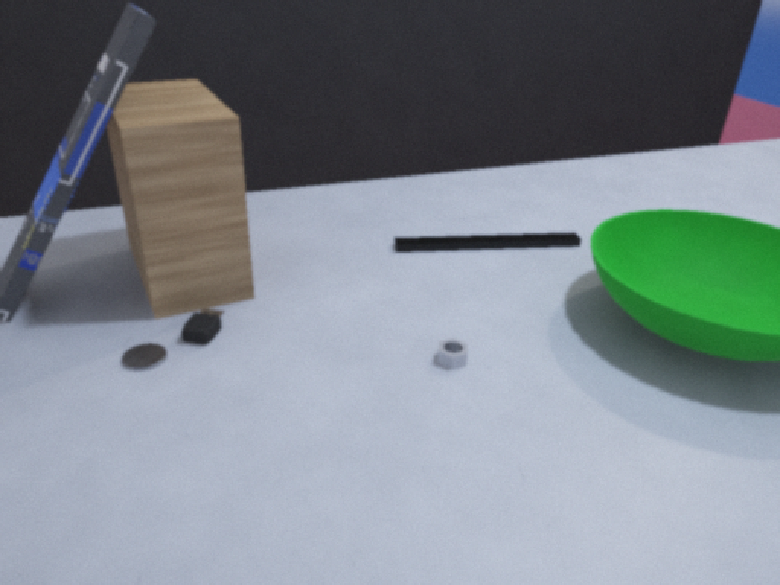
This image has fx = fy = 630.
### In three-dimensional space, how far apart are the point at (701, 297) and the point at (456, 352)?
18.0 centimeters

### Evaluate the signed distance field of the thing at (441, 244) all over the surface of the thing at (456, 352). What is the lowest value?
12.4 centimeters

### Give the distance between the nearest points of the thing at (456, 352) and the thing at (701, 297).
9.0 centimeters

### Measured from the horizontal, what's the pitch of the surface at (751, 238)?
63 degrees

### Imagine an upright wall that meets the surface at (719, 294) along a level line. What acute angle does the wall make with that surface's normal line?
3 degrees

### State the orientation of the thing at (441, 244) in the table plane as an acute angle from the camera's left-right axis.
8 degrees

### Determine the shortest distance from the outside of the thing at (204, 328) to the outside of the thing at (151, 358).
1.1 centimeters

